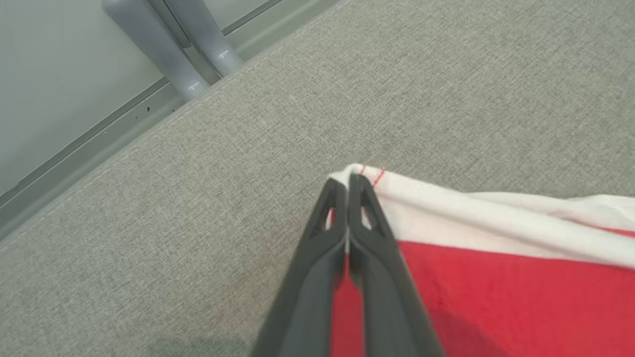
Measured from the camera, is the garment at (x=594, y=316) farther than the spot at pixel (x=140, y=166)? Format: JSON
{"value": false}
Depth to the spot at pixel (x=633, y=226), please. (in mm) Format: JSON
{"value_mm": 142}
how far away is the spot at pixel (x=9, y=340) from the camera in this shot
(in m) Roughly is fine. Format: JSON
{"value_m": 0.16}
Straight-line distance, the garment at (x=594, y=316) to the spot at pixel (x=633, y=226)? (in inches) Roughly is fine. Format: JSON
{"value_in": 2}
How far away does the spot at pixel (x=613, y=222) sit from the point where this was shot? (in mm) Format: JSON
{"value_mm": 143}
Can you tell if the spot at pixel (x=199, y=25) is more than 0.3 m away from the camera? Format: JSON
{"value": true}
